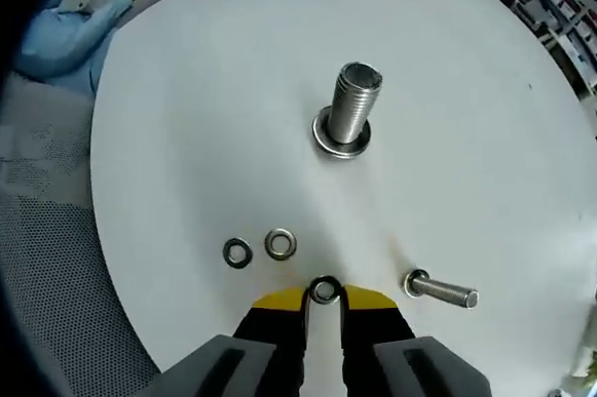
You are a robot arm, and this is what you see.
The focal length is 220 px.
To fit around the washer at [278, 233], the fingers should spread 0.8 in.
